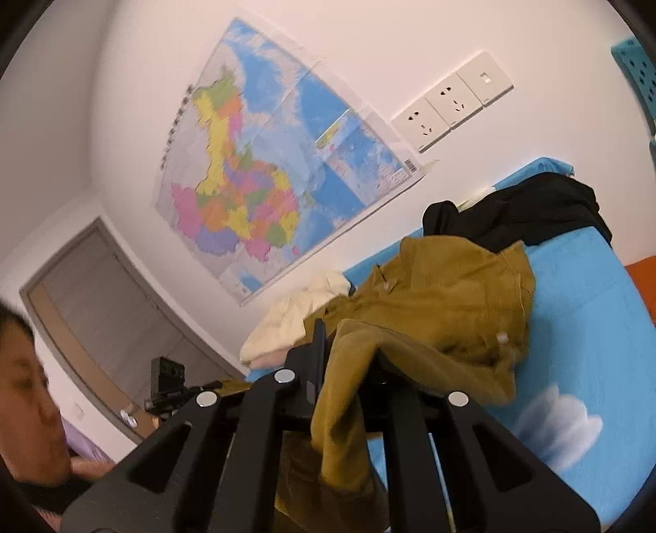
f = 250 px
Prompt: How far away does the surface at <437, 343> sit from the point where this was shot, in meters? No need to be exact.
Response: about 0.26 m

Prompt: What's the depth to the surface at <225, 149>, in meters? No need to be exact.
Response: about 0.59 m

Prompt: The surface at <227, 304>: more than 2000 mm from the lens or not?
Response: nope

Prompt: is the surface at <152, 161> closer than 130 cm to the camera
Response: yep

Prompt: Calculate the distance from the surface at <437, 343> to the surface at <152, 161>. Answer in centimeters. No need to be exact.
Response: about 103 cm

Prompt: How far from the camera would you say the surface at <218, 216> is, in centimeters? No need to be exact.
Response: about 77 cm

